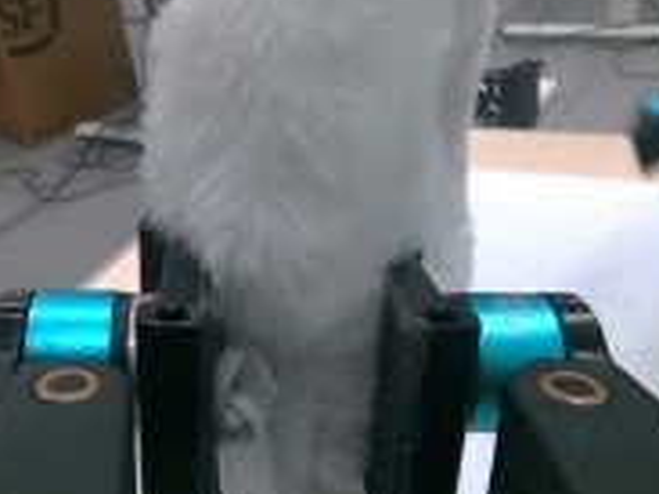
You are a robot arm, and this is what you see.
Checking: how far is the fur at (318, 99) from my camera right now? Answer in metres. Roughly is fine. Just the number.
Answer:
0.09
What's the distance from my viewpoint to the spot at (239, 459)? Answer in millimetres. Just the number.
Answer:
96
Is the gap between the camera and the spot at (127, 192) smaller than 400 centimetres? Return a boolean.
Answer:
true
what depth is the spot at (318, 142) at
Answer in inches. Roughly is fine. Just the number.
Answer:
3
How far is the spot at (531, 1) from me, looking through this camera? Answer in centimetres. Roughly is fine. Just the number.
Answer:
327
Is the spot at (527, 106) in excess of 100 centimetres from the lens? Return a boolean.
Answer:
true
